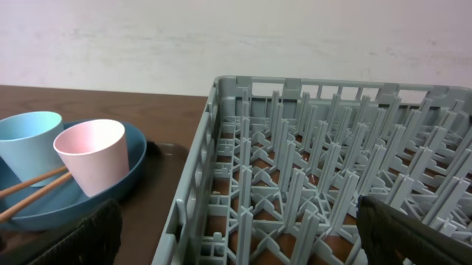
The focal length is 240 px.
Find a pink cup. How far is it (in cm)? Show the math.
Position in the image: (91, 143)
Endpoints: (80, 123), (118, 181)
Span in the image = sqrt((118 - 80)^2 + (181 - 123)^2) = 69 px
Real span: about 8.9 cm
Depth = focal length * real span / span in the image = 240 * 8.9 / 69 = 31.0 cm
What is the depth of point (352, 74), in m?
0.55
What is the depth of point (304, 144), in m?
0.42
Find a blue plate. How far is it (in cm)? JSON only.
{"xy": [60, 213], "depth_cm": 23.8}
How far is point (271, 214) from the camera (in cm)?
29.0
